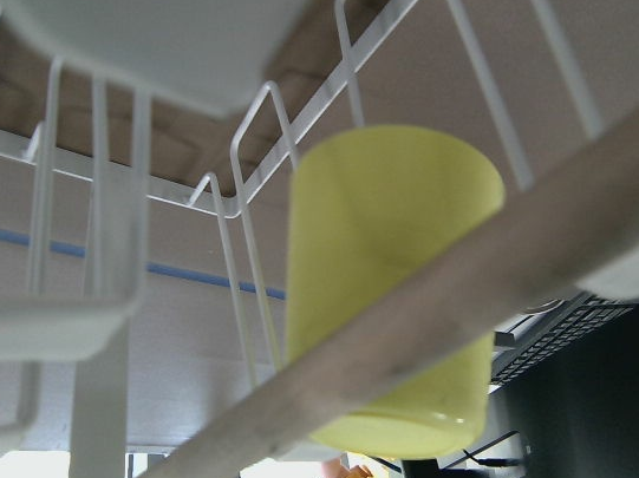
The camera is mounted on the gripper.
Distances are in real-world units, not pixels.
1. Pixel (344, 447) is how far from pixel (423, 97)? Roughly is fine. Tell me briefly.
Approximately 197 mm.
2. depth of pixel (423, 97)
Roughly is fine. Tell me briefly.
Depth: 272 mm.
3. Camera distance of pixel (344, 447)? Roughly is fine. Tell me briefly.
Roughly 121 mm.
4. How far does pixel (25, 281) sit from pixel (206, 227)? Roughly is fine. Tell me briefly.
About 124 mm, straight-line.
